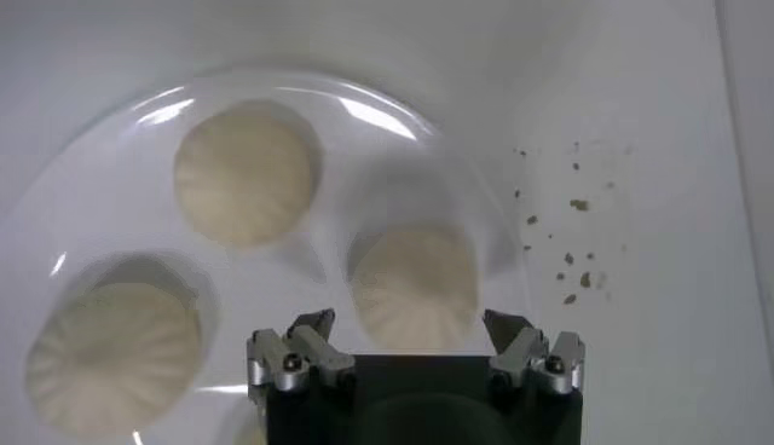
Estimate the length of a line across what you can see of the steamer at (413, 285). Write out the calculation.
Real span ≈ 8.7 cm
Edges: (350, 285), (478, 285)
Span in the image = 478 - 350 = 128 px
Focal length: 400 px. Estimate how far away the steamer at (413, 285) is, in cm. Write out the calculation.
Depth = focal length × real span / span in the image = 400 × 8.7 / 128 = 27.2 cm
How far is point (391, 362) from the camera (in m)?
0.161
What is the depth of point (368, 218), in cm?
27.1
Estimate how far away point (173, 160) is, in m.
0.247
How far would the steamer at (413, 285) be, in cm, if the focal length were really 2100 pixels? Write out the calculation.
Depth = focal length × real span / span in the image = 2100 × 8.7 / 128 = 142.7 cm
